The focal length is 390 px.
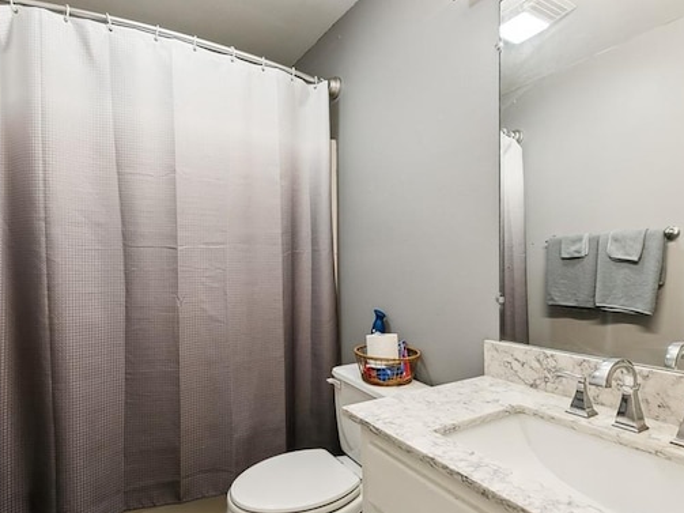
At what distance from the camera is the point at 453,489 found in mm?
650

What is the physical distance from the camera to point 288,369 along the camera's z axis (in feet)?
5.97

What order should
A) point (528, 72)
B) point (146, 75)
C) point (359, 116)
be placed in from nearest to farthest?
point (528, 72)
point (146, 75)
point (359, 116)

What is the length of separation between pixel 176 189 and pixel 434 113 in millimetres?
1020

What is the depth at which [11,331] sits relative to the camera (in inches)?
50.8

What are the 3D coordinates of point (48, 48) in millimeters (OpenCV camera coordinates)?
(-1013, -715, 1316)

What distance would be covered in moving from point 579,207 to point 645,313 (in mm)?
300

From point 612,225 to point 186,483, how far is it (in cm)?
169

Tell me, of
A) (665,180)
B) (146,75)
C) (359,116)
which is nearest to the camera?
(665,180)

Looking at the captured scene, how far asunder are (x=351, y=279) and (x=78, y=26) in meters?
1.45

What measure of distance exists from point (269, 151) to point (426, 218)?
0.76m

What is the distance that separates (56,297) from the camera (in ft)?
4.21

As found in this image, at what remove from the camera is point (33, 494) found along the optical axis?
131 cm

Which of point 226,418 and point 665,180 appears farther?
point 226,418

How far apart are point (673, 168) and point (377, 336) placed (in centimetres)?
94

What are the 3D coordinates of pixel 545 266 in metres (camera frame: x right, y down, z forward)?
(0.58, 0.03, 1.13)

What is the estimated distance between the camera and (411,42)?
152 cm

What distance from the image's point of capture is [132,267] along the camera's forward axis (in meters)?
1.45

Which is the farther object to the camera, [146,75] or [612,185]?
[146,75]

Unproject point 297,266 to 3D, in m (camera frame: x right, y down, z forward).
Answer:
(-0.21, 0.05, 1.81)

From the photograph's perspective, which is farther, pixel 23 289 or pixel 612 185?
pixel 23 289

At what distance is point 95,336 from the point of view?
1342mm

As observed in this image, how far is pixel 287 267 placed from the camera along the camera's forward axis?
5.96ft
